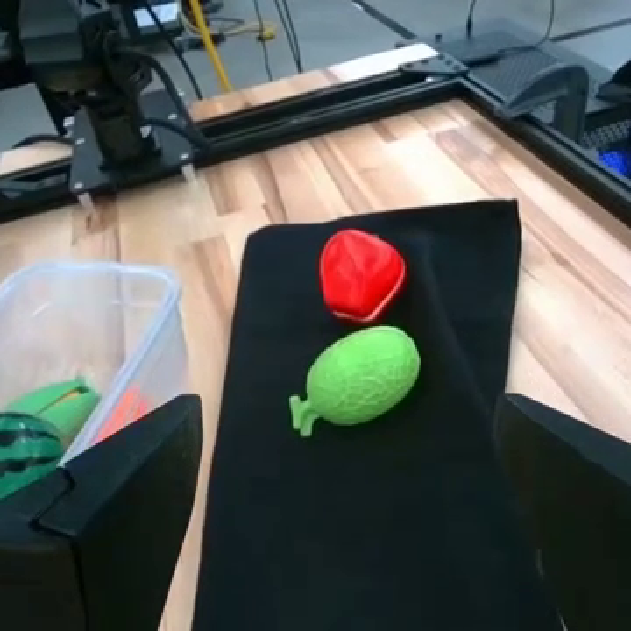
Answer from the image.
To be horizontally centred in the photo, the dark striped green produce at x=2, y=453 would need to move right.
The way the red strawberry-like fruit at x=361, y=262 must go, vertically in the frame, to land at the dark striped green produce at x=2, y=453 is down.
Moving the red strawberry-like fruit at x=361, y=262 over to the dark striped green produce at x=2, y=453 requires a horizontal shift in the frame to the left.
